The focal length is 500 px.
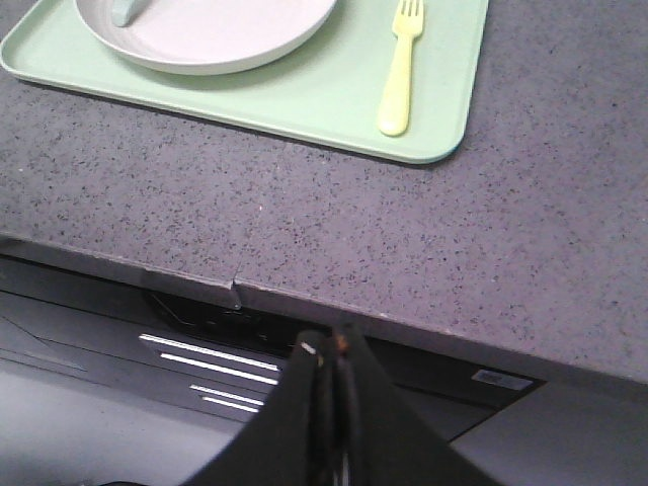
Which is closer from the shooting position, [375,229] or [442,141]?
[375,229]

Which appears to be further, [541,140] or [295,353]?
[541,140]

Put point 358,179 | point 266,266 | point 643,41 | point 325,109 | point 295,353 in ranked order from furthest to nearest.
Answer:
point 643,41
point 325,109
point 358,179
point 266,266
point 295,353

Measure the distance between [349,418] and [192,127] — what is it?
0.336 meters

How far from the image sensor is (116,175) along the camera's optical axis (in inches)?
14.02

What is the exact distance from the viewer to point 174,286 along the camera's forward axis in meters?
0.332

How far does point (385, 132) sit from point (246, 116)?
0.347ft

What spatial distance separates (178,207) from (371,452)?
0.298m

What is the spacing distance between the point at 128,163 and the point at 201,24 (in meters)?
0.148

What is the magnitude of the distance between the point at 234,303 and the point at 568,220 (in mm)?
230

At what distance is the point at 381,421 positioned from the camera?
0.076 meters

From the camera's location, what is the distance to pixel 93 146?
0.370 meters

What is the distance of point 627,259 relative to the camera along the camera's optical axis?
1.052ft

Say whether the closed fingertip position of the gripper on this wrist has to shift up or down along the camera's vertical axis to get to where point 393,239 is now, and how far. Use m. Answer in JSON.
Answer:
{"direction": "up", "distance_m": 0.026}

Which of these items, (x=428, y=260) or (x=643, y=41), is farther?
(x=643, y=41)

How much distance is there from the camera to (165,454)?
101.8 centimetres

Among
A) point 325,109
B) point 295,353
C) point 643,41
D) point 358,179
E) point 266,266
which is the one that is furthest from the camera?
point 643,41

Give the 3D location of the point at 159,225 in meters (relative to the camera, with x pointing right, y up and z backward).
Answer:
(-0.108, 0.004, -0.336)

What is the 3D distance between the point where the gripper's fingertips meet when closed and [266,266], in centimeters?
20.7

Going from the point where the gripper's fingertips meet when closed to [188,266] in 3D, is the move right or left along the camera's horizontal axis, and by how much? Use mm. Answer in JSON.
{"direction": "left", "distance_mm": 88}

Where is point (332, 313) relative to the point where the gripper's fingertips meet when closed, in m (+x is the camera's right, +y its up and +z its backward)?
(0.004, -0.020, -0.197)

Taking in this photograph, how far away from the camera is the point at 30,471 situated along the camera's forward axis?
1.003 metres

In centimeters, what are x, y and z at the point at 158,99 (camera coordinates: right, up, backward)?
(-12.6, 10.2, -38.8)

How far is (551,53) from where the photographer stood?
41.7cm

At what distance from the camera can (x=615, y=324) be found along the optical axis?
299 mm

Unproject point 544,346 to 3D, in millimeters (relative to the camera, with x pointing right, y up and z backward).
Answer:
(130, -67, -292)

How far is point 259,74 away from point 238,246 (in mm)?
156
